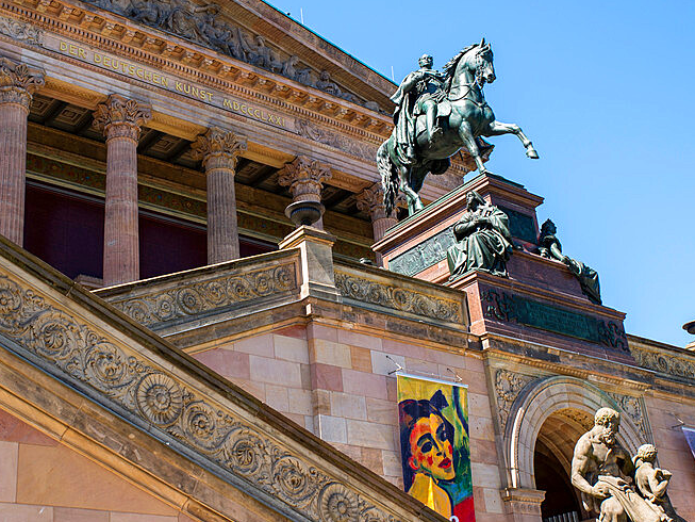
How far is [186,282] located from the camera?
12527mm

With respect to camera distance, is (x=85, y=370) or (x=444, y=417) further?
(x=444, y=417)

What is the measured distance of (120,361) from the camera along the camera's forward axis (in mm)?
7203

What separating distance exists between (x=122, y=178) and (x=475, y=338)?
43.5ft

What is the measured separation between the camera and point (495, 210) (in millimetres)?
16340

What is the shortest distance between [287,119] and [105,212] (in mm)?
8180

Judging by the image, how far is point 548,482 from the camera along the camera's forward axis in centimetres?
1757

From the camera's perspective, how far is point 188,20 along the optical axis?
97.4 feet

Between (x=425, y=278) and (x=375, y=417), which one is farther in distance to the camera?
(x=425, y=278)

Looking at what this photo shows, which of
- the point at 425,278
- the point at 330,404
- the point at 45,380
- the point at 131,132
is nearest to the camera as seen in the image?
the point at 45,380

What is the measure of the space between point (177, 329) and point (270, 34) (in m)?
21.5

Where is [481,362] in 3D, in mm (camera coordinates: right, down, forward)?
(2107, 1601, 14913)

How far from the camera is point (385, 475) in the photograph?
12.8 m

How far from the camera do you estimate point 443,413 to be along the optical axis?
45.2ft

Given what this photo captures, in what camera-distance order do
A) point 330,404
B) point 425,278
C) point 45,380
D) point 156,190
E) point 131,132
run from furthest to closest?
point 156,190 > point 131,132 > point 425,278 > point 330,404 > point 45,380

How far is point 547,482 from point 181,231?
1741cm

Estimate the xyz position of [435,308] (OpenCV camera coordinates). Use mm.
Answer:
(1401, 752, 14985)

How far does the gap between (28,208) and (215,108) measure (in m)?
6.54

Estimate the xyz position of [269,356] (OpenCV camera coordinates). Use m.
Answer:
(-1.07, 1.31, 12.80)

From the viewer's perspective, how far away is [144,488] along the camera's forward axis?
684cm

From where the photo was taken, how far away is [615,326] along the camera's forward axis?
56.7 feet

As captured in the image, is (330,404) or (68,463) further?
(330,404)

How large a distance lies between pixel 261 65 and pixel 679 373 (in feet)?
58.4
